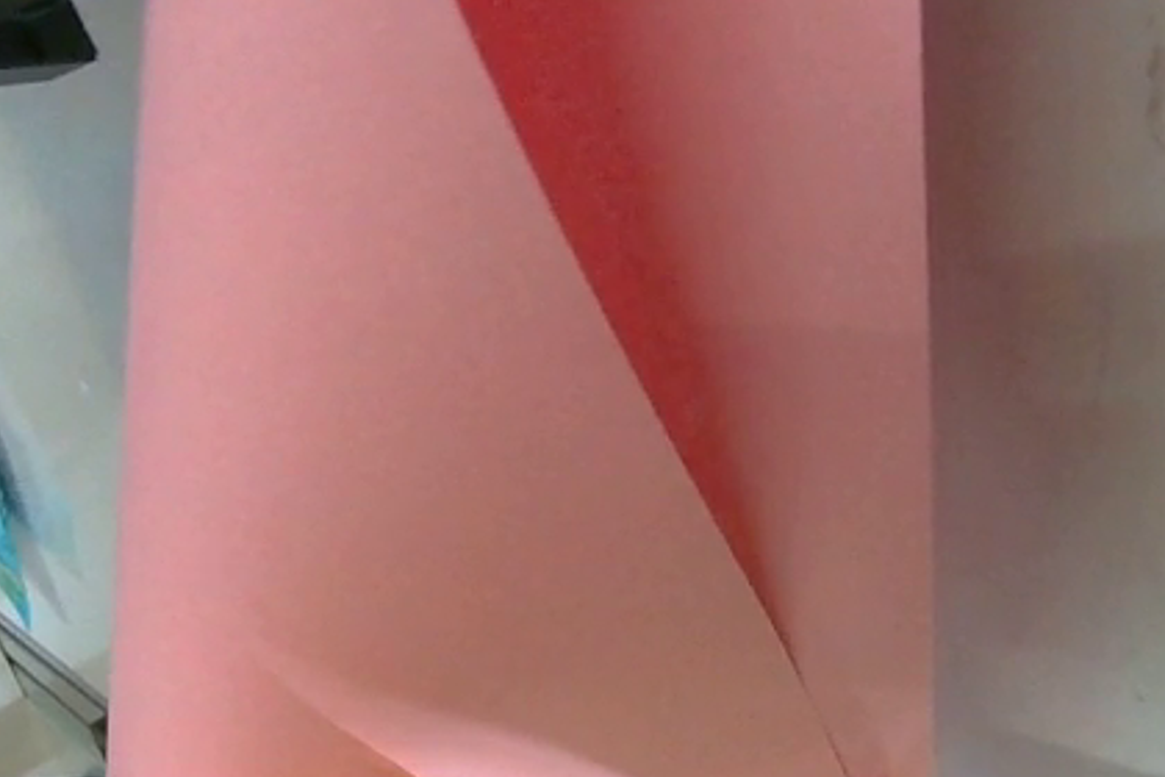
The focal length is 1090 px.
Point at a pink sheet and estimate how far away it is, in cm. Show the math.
Pixel: (531, 473)
Edge pixels: (128, 409), (925, 409)
Size in the image = 925 - 128 = 797 px
True size ~ 6.7 cm
Depth = focal length * true size / size in the image = 1090 * 6.7 / 797 = 9.2 cm
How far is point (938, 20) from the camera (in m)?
0.089
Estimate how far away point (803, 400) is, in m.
0.089
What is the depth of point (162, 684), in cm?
9.4
